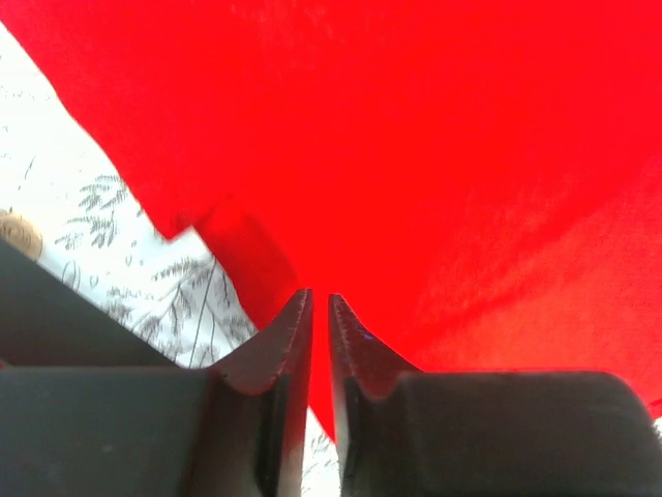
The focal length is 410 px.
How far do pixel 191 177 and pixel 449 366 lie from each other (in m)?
0.157

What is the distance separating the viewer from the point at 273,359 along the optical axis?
0.278 feet

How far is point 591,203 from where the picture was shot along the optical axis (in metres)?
0.182

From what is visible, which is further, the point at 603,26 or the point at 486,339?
the point at 486,339

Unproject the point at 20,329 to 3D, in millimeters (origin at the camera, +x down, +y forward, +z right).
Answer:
(30, 158, -119)

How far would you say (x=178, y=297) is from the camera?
0.199 meters

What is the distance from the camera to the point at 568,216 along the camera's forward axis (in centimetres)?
18.4

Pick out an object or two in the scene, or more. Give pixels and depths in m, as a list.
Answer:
- red t-shirt (435,155): 0.176 m

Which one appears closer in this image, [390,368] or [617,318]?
[390,368]

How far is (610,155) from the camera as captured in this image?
0.175 m

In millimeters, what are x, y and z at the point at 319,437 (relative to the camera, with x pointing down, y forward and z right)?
(104, 227, -2)

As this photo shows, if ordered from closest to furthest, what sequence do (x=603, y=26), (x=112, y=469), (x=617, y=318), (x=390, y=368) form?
(x=112, y=469), (x=390, y=368), (x=603, y=26), (x=617, y=318)

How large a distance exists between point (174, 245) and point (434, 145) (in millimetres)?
126

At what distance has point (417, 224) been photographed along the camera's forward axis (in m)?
0.186

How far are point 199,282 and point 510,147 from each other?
155 millimetres

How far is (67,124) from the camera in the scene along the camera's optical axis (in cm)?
17.2

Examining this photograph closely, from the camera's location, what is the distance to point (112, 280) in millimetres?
195

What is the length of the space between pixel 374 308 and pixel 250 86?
115 millimetres
